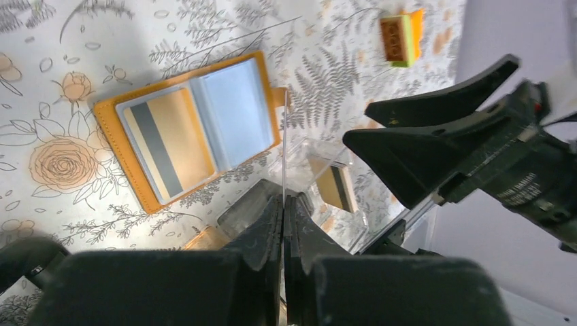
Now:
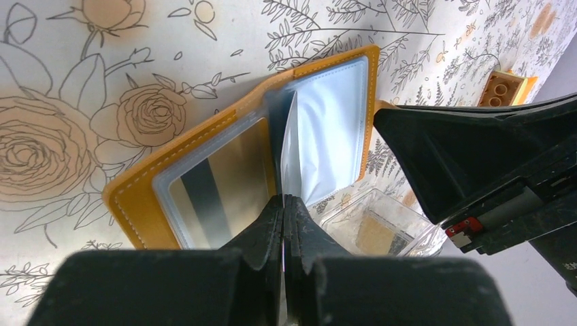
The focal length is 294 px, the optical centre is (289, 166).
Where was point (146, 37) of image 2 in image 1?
[97, 96]
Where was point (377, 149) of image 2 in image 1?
[291, 110]
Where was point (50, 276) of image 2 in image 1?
[97, 226]
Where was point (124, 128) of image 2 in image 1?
[104, 141]
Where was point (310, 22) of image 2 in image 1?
[184, 53]
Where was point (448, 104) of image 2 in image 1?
[346, 59]
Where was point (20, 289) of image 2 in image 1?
[86, 235]
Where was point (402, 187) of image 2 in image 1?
[340, 132]
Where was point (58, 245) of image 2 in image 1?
[95, 209]
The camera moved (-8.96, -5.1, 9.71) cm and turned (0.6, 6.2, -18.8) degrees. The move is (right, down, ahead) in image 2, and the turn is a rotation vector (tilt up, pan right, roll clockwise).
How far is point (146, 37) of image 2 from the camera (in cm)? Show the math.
In image 1: (97, 96)
Lens distortion: small
Without the rotation = (97, 96) rotated by (-0.6, -6.2, 18.8) degrees = (85, 26)
Shift in x = 85 - 146 = -61 px
Pixels from centre = 85 - 289 = -204 px
Depth = (focal length * move right - pixels from centre * move ahead) / shift = (294 * (-8.96) - (-204) * 9.71) / (-61) = (-2634.24 - (-1980.84)) / (-61) = -653.4 / (-61) = 10.7 cm
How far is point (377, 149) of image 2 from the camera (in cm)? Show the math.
In image 1: (291, 110)
Lens distortion: small
Without the rotation = (291, 110) rotated by (-0.6, -6.2, 18.8) degrees = (277, 111)
Shift in x = 277 - 377 = -100 px
Pixels from centre = 277 - 289 = -12 px
Depth = (focal length * move right - pixels from centre * move ahead) / shift = (294 * (-8.96) - (-12) * 9.71) / (-100) = (-2634.24 - (-116.52)) / (-100) = -2517.72 / (-100) = 25.2 cm
